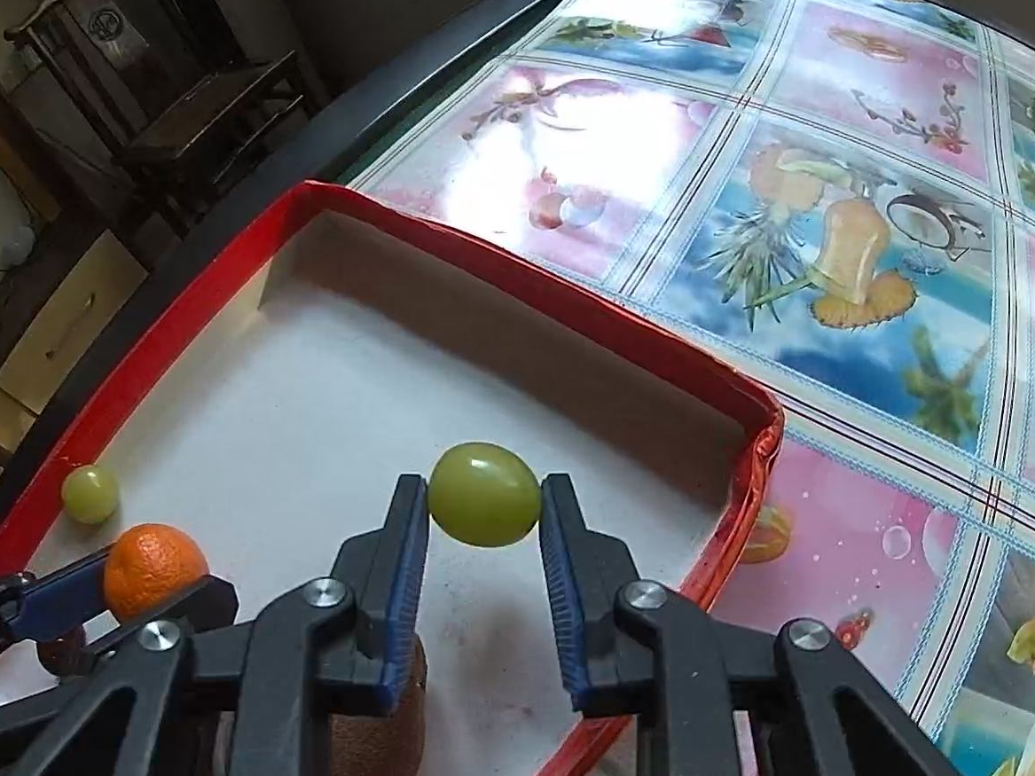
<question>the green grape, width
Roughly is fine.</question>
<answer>24 mm</answer>
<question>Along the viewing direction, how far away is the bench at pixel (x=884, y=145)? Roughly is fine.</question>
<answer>189 mm</answer>
